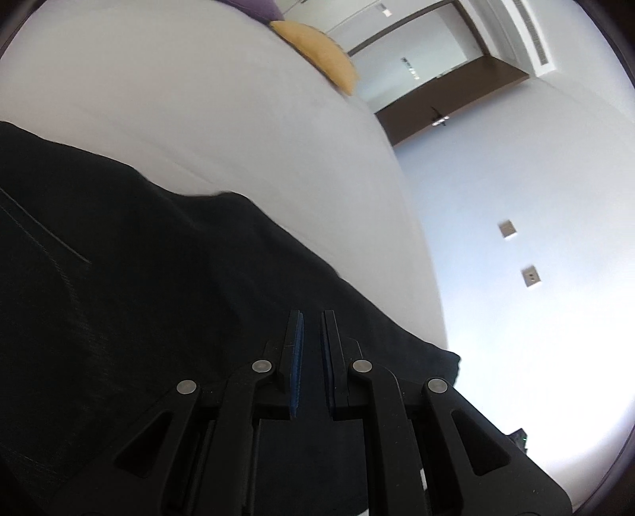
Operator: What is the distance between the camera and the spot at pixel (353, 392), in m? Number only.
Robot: 0.071
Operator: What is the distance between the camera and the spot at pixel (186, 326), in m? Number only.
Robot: 0.133
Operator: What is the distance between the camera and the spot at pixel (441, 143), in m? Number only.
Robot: 2.032
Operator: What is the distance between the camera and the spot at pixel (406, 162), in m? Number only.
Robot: 2.239
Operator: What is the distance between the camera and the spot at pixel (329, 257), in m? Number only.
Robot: 0.279
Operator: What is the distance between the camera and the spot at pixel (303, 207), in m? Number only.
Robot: 0.283
